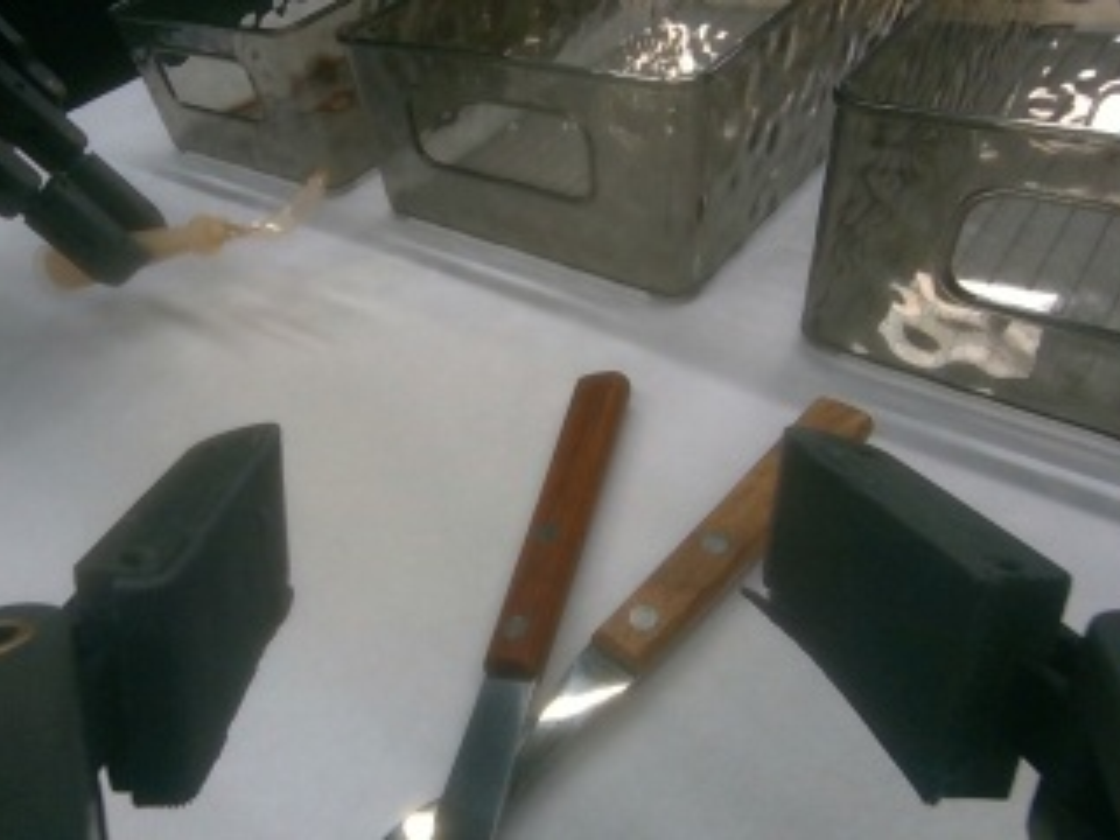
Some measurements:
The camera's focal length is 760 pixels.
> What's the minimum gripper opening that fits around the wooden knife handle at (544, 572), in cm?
1.4 cm
